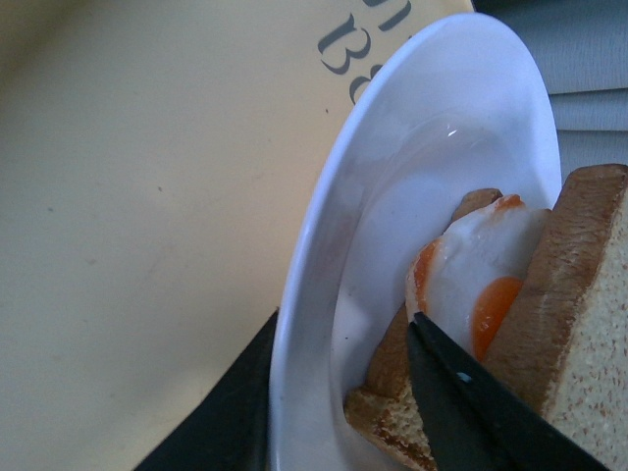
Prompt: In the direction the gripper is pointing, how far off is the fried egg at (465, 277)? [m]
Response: 0.027 metres

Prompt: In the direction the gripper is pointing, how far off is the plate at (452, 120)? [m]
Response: 0.060 metres

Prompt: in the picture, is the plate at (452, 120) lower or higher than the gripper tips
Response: higher

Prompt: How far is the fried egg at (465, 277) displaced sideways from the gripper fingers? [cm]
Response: right by 4.1 centimetres

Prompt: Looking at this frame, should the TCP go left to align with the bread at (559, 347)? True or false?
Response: false

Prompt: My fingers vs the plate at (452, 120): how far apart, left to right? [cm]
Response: right by 3.9 centimetres

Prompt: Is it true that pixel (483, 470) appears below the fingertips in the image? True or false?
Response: true

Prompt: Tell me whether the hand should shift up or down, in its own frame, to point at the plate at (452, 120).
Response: up

